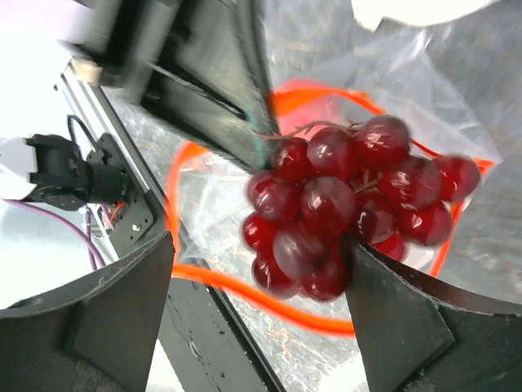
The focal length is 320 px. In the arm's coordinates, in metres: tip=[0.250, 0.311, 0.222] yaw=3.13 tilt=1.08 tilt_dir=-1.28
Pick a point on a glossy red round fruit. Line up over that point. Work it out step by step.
Glossy red round fruit: pixel (459, 171)
Where the gripper would land: (255, 241)
Offset right in the image ≈ 0.086 m
Offset up in the image ≈ 0.029 m
Image right, in the arm's axes = (cos(yaw), sin(yaw)) = (cos(3.13), sin(3.13)) = (-1.000, 0.012)
Image up, in the arm's axes = (-sin(yaw), cos(yaw)) = (-0.012, -1.000)
Move = offset right × image right + offset up × image up = 0.086 × (-1.000, 0.012) + 0.029 × (-0.012, -1.000) = (-0.086, -0.028) m
Target = tip + move = (0.250, 0.311) + (-0.086, -0.028) = (0.164, 0.283) m
Length of the move = √((-0.086)² + (-0.028)²) = 0.090 m
Already lined up (within 0.02 m)? 0.090 ≥ 0.02, so no
